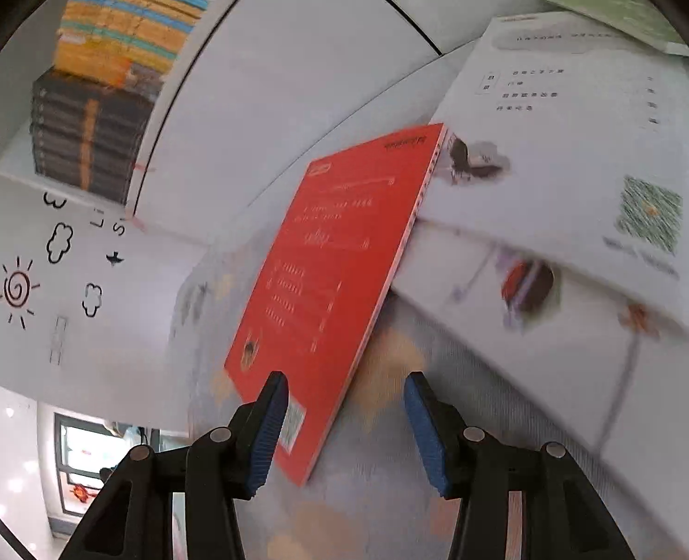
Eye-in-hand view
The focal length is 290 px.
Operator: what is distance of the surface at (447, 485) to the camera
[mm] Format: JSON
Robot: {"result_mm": 59}
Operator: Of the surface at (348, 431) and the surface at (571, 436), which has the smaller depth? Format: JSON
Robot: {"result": "surface at (571, 436)"}
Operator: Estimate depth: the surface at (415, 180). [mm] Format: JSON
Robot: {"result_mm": 160}
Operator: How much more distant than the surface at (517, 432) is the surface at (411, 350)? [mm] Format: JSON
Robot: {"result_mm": 53}
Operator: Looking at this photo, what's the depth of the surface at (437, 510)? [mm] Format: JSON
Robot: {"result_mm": 92}
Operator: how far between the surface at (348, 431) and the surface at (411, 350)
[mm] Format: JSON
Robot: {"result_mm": 61}
